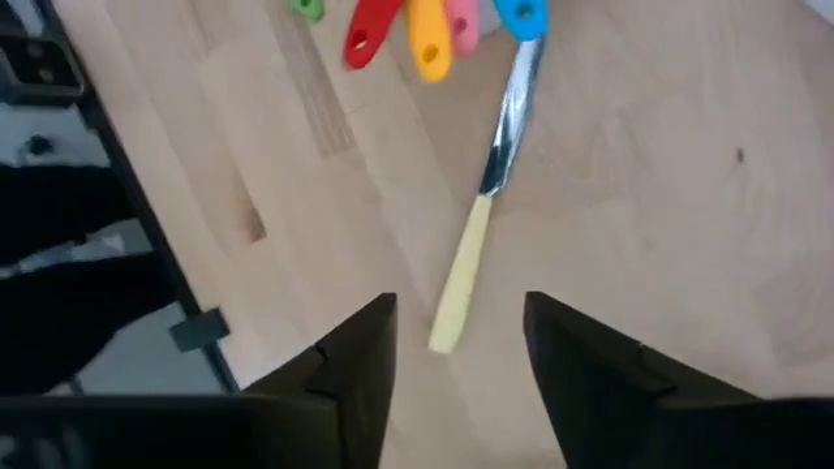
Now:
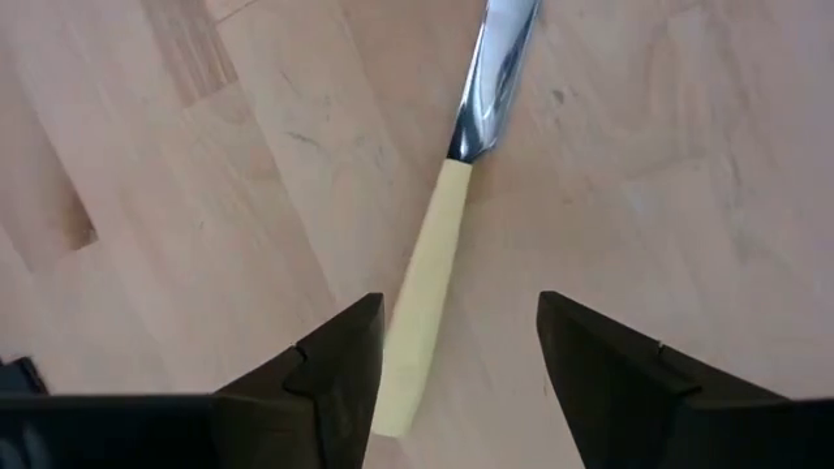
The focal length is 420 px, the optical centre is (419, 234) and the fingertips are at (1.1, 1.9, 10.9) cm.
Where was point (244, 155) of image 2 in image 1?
[358, 188]
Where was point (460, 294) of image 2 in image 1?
[486, 273]
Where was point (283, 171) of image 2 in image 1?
[382, 198]
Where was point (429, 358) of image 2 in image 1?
[465, 310]
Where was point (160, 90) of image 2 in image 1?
[309, 150]
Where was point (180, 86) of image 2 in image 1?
[321, 148]
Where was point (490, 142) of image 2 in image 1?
[503, 185]
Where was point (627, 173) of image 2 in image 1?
[579, 203]
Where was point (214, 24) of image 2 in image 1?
[345, 115]
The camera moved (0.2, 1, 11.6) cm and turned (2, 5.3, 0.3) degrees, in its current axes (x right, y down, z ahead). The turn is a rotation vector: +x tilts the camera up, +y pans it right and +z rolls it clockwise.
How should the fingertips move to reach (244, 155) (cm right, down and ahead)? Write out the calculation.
In image 1: (358, 188)
Lens distortion: small
Without the rotation = (358, 188) rotated by (-2, -5.3, -0.3) degrees = (318, 203)
Shift in x = 318 - 244 = 74 px
Pixels from centre = 318 - 419 = -101 px
Depth = (focal length × move right - pixels from centre × move ahead) / shift = (420 × 0.2 - (-101) × 11.6) / 74 = (84 - (-1171.6)) / 74 = 1255.6 / 74 = 17.0 cm
Right of the camera = (x - centre x) × depth / focal length = (244 - 419) × 17.0 / 420 = -7.1 cm
Down from the camera = (y - centre y) × depth / focal length = (155 - 234) × 17.0 / 420 = -3.2 cm
From the fingertips = (right, down, depth) - fingertips = (-7.1, -3.2, 17.0) - (1.1, 1.9, 10.9) = (-8.2, -5.1, 6.1) cm
If I closed now, would that point be between the fingertips? no
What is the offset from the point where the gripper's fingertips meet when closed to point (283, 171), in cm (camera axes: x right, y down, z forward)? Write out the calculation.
In image 1: (382, 198)
Lens distortion: small
Without the rotation = (382, 198) rotated by (-2, -5.3, -0.3) degrees = (342, 213)
Shift in x = 342 - 283 = 59 px
Pixels from centre = 342 - 419 = -77 px
Depth = (focal length × move right - pixels from centre × move ahead) / shift = (420 × 0.2 - (-77) × 11.6) / 59 = (84 - (-893.2)) / 59 = 977.2 / 59 = 16.6 cm
Right of the camera = (x - centre x) × depth / focal length = (283 - 419) × 16.6 / 420 = -5.4 cm
Down from the camera = (y - centre y) × depth / focal length = (171 - 234) × 16.6 / 420 = -2.5 cm
From the fingertips = (right, down, depth) - fingertips = (-5.4, -2.5, 16.6) - (1.1, 1.9, 10.9) = (-6.5, -4.4, 5.7) cm
If I closed now, would that point be between the fingertips? no
